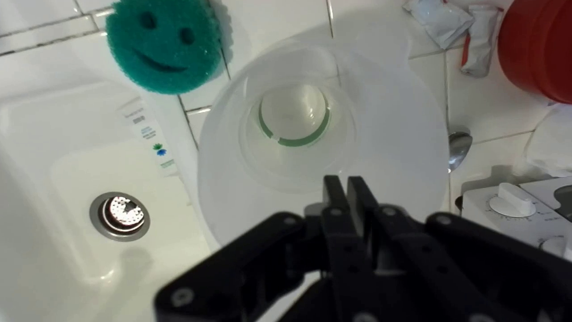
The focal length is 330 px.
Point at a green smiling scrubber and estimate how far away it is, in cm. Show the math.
Pixel: (163, 32)
Opposite edges: (109, 47), (220, 47)
Apparent span = 220 − 109 = 111 px
Real span ≈ 9.3 cm
Depth = focal length × real span / apparent span = 330 × 9.3 / 111 = 27.6 cm
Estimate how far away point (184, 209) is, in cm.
61.9
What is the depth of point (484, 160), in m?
0.388
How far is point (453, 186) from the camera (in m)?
0.399
